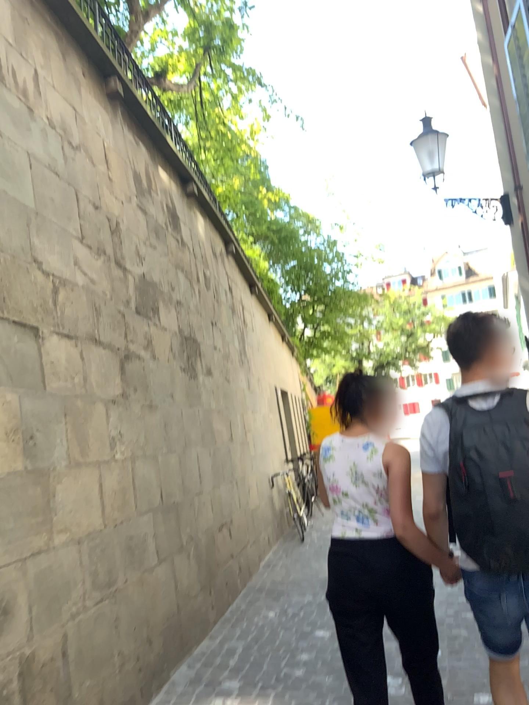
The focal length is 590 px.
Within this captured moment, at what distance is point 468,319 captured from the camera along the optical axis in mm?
2061

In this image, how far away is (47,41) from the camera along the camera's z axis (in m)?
3.62

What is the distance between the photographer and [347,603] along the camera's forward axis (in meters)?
2.18

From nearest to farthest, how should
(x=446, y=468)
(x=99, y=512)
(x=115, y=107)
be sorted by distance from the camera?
(x=446, y=468)
(x=99, y=512)
(x=115, y=107)

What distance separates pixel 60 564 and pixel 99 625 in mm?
472

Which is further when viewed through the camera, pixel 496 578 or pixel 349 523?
pixel 349 523

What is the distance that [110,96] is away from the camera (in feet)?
15.2

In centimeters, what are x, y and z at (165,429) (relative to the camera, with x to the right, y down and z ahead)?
(-73, 58, 432)

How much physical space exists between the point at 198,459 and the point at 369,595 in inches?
116

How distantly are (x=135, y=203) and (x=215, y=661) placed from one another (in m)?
3.32

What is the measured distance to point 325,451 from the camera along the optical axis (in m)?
2.35

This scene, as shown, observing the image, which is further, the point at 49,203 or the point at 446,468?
the point at 49,203

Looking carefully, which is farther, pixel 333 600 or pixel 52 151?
pixel 52 151

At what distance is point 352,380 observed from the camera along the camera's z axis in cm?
237

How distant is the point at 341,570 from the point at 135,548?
1.71 meters

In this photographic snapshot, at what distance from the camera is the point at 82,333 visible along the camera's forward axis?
3.29 m

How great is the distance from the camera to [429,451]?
6.60 feet

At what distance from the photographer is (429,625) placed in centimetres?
225

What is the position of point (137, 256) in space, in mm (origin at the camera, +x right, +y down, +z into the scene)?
(-947, -700, 4395)

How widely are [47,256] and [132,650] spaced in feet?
7.14

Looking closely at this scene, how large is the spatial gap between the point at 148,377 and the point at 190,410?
2.83 ft

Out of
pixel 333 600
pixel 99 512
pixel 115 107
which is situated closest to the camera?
pixel 333 600

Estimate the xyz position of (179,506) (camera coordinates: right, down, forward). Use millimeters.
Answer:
(-636, 1150, 4363)
